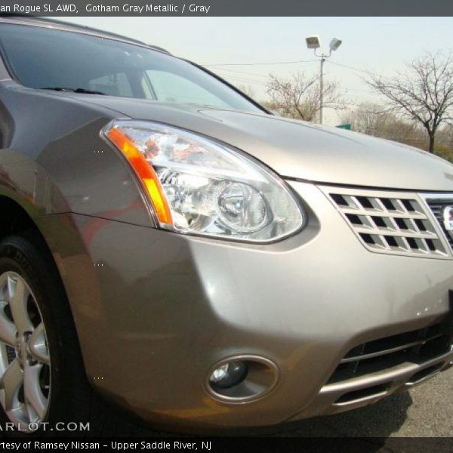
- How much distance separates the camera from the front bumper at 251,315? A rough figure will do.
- 5 ft.
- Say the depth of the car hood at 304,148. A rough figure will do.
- 6 ft.
